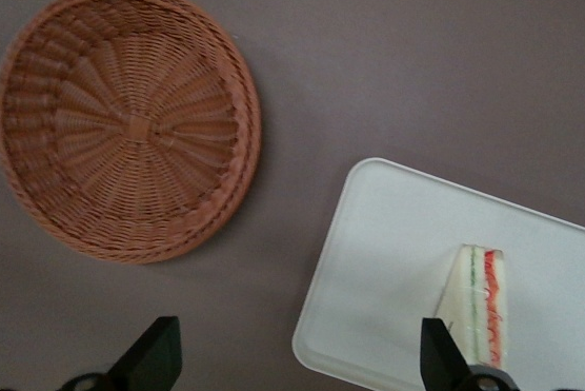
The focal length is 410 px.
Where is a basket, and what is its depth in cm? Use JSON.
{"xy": [126, 122], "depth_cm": 46.8}
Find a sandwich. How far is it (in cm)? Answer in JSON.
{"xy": [481, 298], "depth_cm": 43.2}
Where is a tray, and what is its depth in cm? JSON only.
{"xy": [384, 251], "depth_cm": 48.3}
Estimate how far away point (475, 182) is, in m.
0.474
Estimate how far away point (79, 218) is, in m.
0.463
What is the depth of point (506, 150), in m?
0.470
